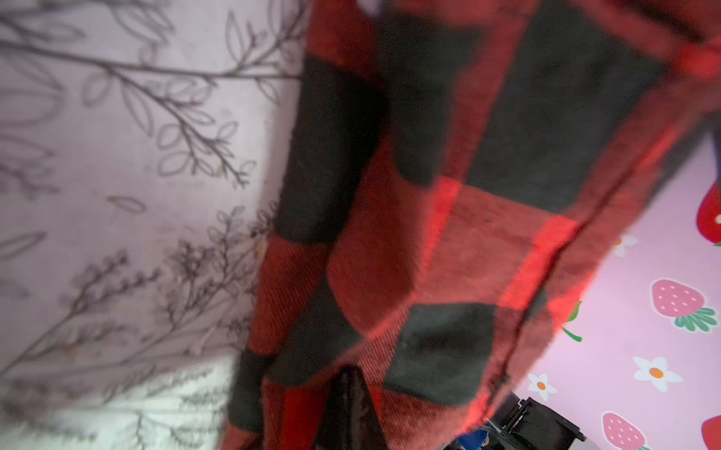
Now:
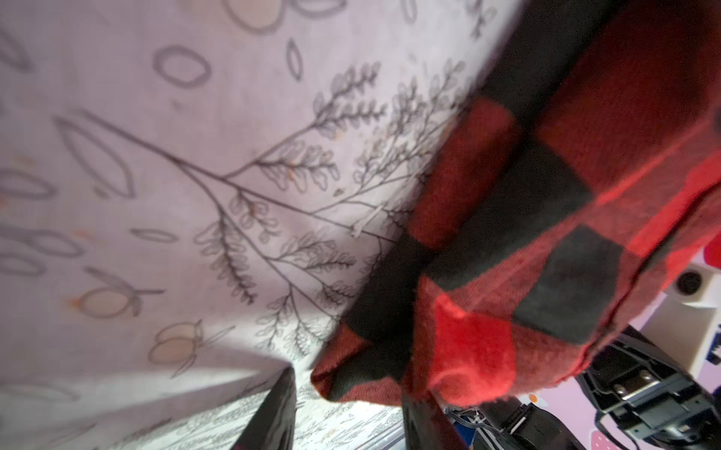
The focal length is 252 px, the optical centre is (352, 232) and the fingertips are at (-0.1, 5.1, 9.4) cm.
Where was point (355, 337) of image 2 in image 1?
[236, 429]
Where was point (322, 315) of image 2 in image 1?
[199, 414]
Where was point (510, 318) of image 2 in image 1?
[382, 384]
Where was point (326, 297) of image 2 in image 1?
[194, 403]
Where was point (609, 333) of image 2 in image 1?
[504, 386]
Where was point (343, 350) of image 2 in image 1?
[234, 442]
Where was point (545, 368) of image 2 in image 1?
[422, 433]
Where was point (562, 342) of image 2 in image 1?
[439, 405]
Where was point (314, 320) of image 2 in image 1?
[192, 421]
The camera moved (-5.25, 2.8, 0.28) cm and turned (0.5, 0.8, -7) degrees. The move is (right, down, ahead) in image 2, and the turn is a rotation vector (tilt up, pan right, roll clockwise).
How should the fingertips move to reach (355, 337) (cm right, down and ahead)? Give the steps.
In image 1: (236, 429)
Lens distortion: small
Corrected for the turn = (236, 429) rotated by (-0.5, -0.8, 7) degrees = (207, 418)
Shift in x = 207 − 355 = -148 px
Pixels from centre = 207 − 352 = -145 px
Depth = (focal length × move right − pixels from centre × move ahead) ÷ shift = (252 × (-5.25) − (-145) × 0.28) ÷ (-148) = (-1323 − (-40.6)) ÷ (-148) = -1282.4 ÷ (-148) = 8.7 cm
Right of the camera ≈ 0.1 cm
Down from the camera ≈ 3.3 cm
Offset = (right, down, depth) − fingertips = (0.1, 3.3, 8.7) − (-0.1, 5.1, 9.4) = (0.2, -1.8, -0.7) cm
Between the fingers? no
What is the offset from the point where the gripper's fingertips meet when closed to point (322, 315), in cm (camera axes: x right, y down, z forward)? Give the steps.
In image 1: (199, 414)
Lens distortion: small
Corrected for the turn = (199, 414) rotated by (-0.5, -0.8, 7) degrees = (172, 398)
Shift in x = 172 − 322 = -150 px
Pixels from centre = 172 − 352 = -180 px
Depth = (focal length × move right − pixels from centre × move ahead) ÷ shift = (252 × (-5.25) − (-180) × 0.28) ÷ (-150) = (-1323 − (-50.4)) ÷ (-150) = -1272.6 ÷ (-150) = 8.5 cm
Right of the camera ≈ -1.0 cm
Down from the camera ≈ 2.6 cm
Offset = (right, down, depth) − fingertips = (-1.0, 2.6, 8.5) − (-0.1, 5.1, 9.4) = (-0.9, -2.5, -0.9) cm
Between the fingers? no
